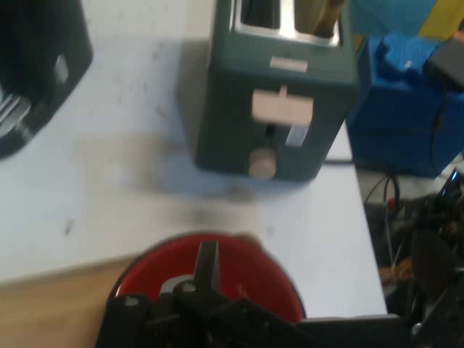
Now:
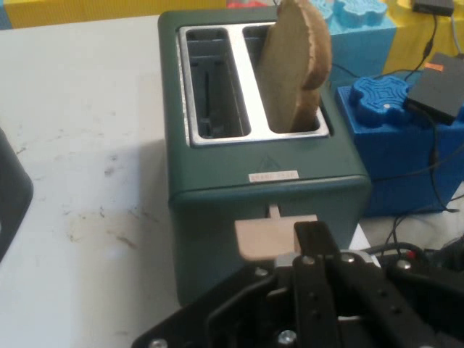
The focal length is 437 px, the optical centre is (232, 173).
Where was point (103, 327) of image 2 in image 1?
[135, 167]
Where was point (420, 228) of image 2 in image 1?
[411, 187]
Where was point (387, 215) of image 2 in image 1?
[384, 169]
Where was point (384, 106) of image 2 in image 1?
[406, 63]
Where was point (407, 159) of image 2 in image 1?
[414, 118]
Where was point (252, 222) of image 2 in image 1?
[266, 96]
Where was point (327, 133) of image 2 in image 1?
[337, 44]
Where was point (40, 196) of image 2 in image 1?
[98, 62]
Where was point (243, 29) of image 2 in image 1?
out of view
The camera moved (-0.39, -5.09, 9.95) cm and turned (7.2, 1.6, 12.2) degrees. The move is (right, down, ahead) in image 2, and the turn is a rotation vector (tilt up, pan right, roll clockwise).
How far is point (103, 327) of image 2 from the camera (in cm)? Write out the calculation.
Match in image 1: (135, 167)
Lens distortion: small
With the camera's turn undone = (135, 167) rotated by (-7.2, -1.6, -12.2) degrees = (128, 244)
Parallax in y = 244 − 327 = -83 px
Pixels from centre = 244 − 173 = 71 px
Depth = (focal length × move down − pixels from centre × move ahead) / parallax = (437 × (-5.09) − 71 × 9.95) / (-83) = (-2224.33 − 706.45) / (-83) = -2930.78 / (-83) = 35.3 cm
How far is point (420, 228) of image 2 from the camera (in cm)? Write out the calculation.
Match in image 1: (411, 187)
Lens distortion: small
With the camera's turn undone = (411, 187) rotated by (-7.2, -1.6, -12.2) degrees = (403, 205)
Parallax in y = 205 − 228 = -23 px
Pixels from centre = 205 − 173 = 32 px
Depth = (focal length × move down − pixels from centre × move ahead) / parallax = (437 × (-5.09) − 32 × 9.95) / (-23) = (-2224.33 − 318.4) / (-23) = -2542.73 / (-23) = 110.6 cm
